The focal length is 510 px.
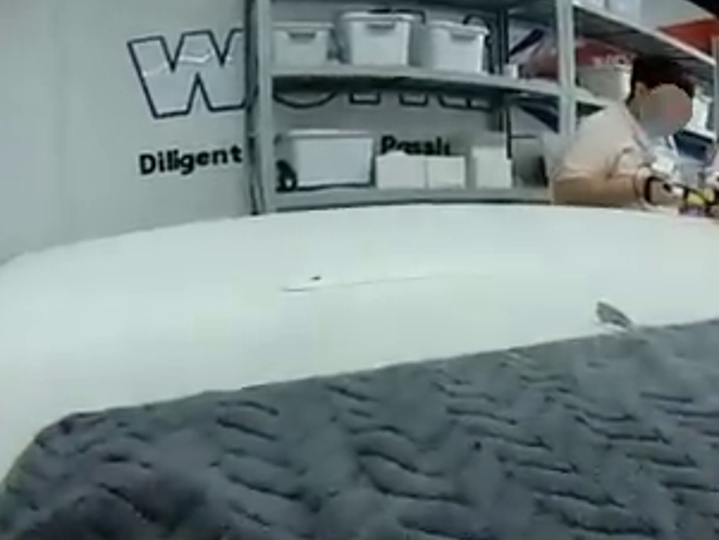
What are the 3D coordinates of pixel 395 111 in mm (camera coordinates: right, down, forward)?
(200, -931, 2834)

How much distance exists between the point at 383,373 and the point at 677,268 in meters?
0.452

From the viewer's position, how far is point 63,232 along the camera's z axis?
89.64 inches

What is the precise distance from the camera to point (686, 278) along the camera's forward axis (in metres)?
0.469

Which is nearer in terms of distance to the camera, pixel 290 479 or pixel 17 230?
pixel 290 479

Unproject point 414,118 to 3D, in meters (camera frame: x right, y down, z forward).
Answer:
(0.313, -0.904, 2.878)

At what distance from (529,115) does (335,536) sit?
3.293m

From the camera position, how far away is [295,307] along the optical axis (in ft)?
1.192

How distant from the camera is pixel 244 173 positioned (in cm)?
260.8

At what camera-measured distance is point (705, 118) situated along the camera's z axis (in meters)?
2.926

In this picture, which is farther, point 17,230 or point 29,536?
point 17,230

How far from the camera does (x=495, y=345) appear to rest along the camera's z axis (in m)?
0.278

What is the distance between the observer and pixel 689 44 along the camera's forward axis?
3505 mm

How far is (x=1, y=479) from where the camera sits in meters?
0.158

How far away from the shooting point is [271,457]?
0.169 metres

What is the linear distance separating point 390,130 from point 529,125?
0.931 m

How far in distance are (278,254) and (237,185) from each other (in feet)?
7.103

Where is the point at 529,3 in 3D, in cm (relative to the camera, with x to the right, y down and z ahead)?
(93.8, -159.5, 252.3)

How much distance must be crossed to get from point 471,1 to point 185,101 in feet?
5.570

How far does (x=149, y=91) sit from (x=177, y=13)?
0.463 meters

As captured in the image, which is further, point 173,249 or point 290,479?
point 173,249

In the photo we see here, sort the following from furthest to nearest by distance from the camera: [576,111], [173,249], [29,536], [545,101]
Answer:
[545,101], [576,111], [173,249], [29,536]

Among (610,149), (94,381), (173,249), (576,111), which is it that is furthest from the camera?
(576,111)
